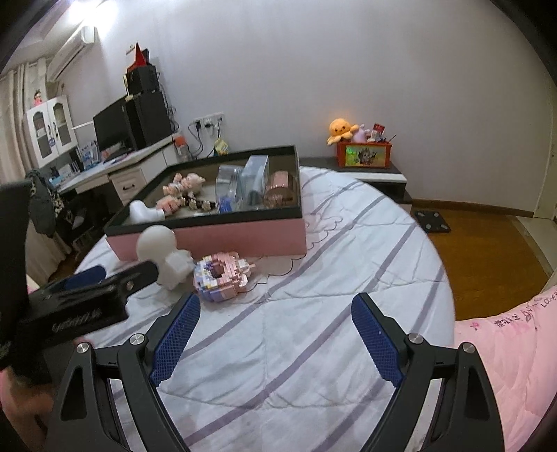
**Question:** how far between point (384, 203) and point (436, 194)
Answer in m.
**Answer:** 1.592 metres

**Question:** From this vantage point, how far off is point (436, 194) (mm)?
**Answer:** 1350 millimetres

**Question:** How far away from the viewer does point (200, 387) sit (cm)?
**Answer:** 12.8 centimetres

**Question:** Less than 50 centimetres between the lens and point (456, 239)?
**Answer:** no

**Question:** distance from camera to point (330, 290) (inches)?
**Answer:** 7.4 inches

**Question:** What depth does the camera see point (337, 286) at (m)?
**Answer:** 0.190 metres

